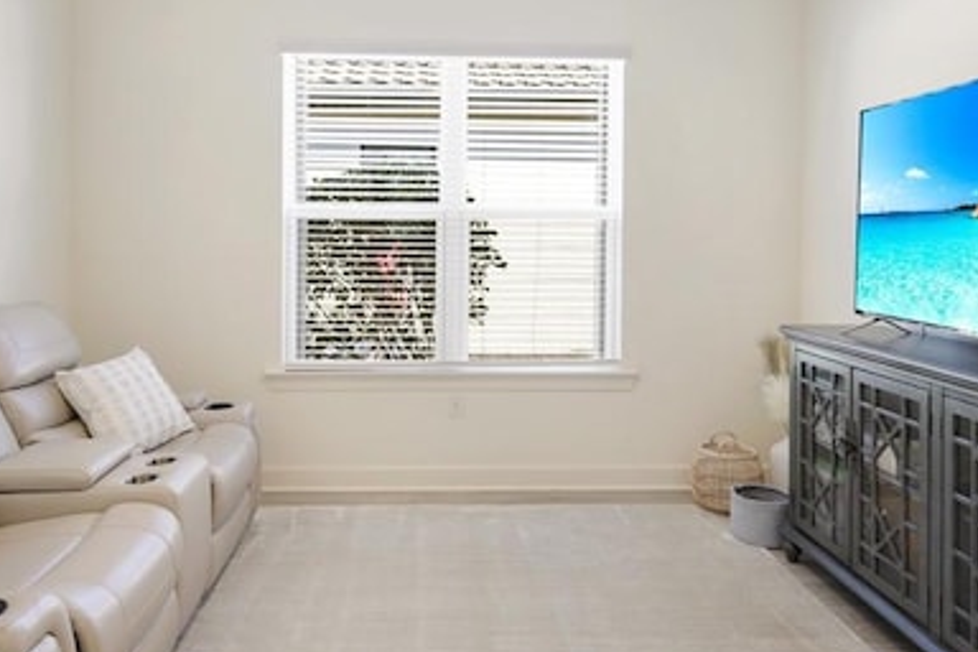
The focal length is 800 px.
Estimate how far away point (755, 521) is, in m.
3.500
